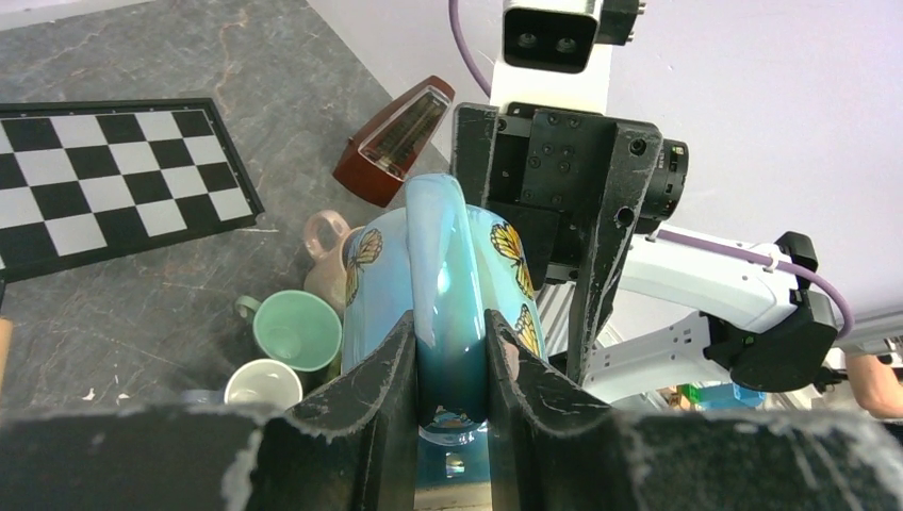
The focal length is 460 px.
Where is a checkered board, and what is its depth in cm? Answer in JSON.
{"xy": [127, 183], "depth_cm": 46.1}
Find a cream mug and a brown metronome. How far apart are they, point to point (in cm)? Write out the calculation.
Cream mug: pixel (324, 281), depth ~ 52.1 cm
Brown metronome: pixel (387, 144), depth ~ 62.3 cm
Gap in the image plane ~ 18.9 cm
Depth gap = 62.3 - 52.1 = 10.2 cm
Distance = sqrt(gap in the image plane**2 + depth gap**2) = sqrt(18.9**2 + 10.2**2) = 21.5 cm
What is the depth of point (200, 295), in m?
0.50
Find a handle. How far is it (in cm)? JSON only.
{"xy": [327, 215], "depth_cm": 52.7}
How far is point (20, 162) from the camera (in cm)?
41.4
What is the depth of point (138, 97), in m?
0.54
